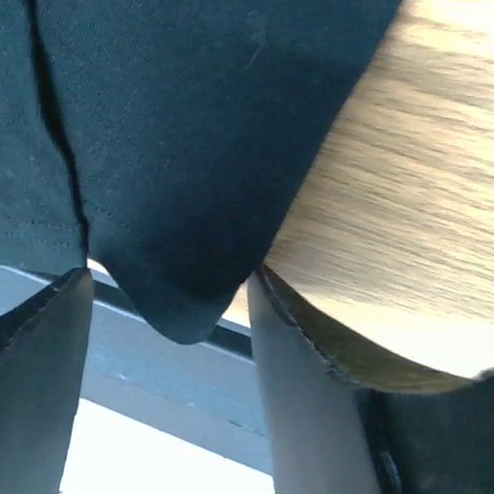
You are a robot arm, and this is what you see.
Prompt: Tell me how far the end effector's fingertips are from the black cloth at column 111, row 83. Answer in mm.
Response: The gap is 65 millimetres.

